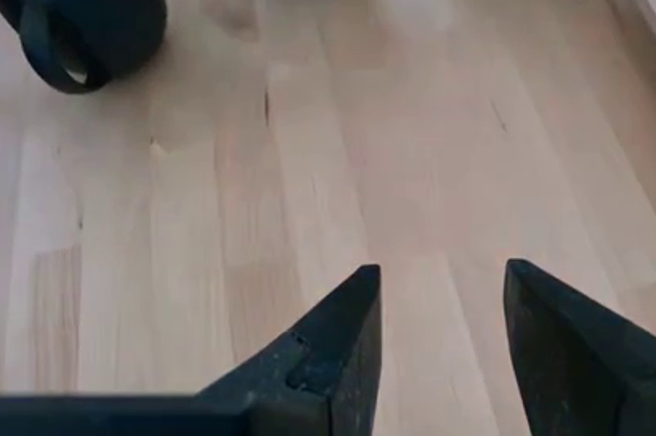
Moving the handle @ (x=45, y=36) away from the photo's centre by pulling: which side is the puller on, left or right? Left.
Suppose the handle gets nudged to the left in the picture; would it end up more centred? No.
